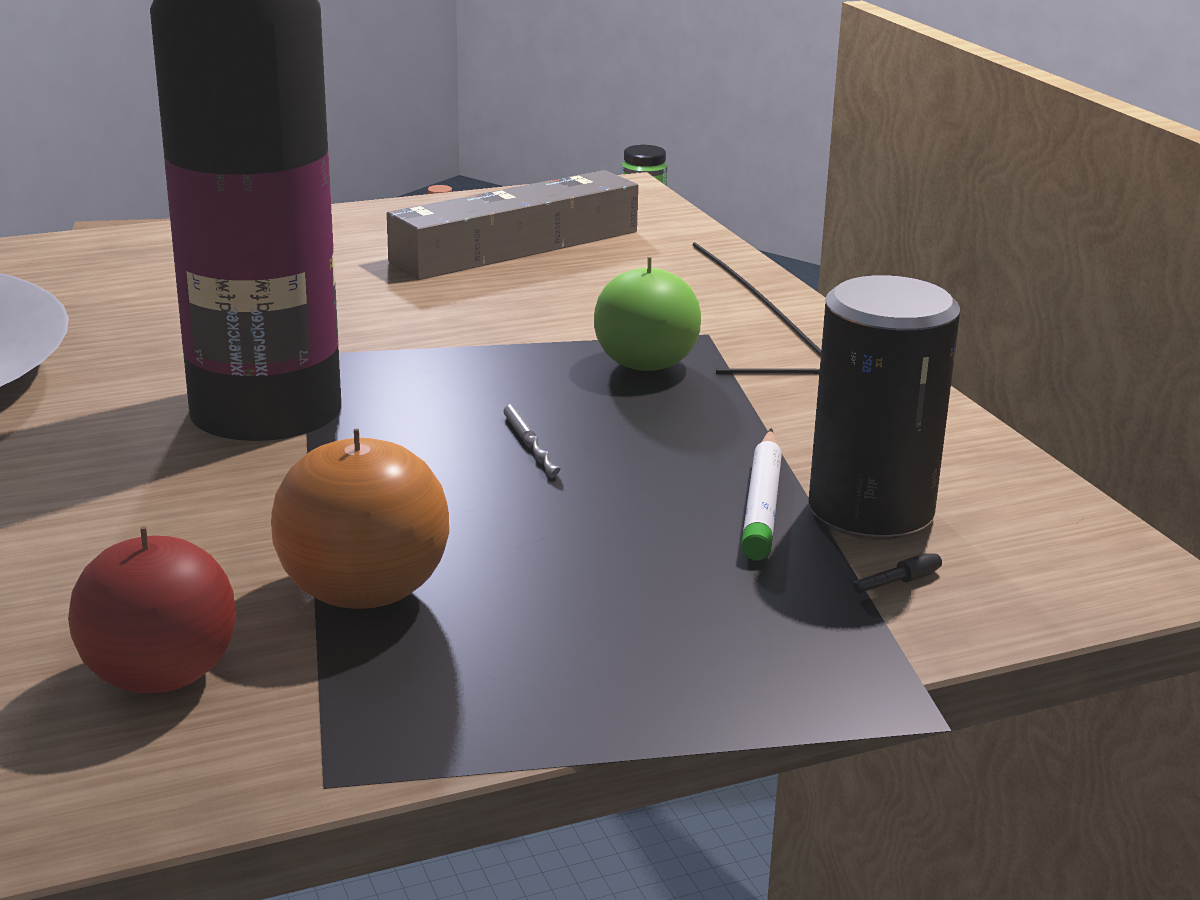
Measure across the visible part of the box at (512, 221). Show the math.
Real span ~ 5.2 cm
Edge pixels: (506, 189), (520, 257)
Apparent span = sqrt((520 - 506)**2 + (257 - 189)**2) = 69 px
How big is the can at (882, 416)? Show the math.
Real span ~ 13.3 cm
Edge pixels: (872, 538), (895, 276)
Apparent span = sqrt((895 - 872)**2 + (538 - 276)**2) = 263 px
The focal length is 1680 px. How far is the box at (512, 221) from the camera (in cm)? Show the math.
Distance from the camera = focal length * real span / apparent span = 1680 * 5.2 / 69 = 126.6 cm
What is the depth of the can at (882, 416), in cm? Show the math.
Distance from the camera = focal length * real span / apparent span = 1680 * 13.3 / 263 = 85.0 cm
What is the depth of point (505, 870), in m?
1.965
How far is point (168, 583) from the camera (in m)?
0.693
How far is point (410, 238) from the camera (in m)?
1.174
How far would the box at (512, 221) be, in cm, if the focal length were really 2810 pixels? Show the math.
Distance from the camera = focal length * real span / apparent span = 2810 * 5.2 / 69 = 211.8 cm
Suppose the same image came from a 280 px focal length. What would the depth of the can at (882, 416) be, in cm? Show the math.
Distance from the camera = focal length * real span / apparent span = 280 * 13.3 / 263 = 14.2 cm
